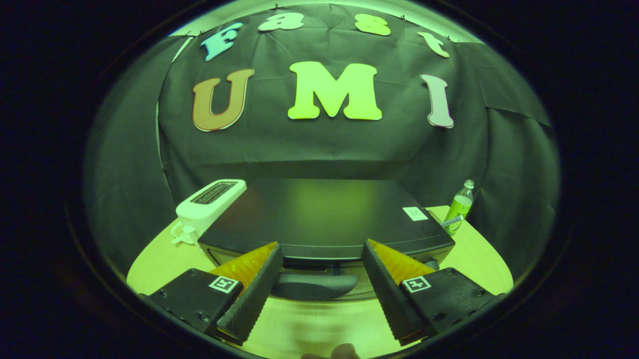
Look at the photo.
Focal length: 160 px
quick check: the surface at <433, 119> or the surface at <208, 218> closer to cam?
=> The surface at <208, 218>.
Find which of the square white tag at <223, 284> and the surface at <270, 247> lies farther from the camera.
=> The surface at <270, 247>.
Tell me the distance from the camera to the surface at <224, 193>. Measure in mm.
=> 332 millimeters.
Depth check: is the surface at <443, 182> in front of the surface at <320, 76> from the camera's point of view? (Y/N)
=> N.
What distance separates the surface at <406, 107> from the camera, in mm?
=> 517 millimeters.
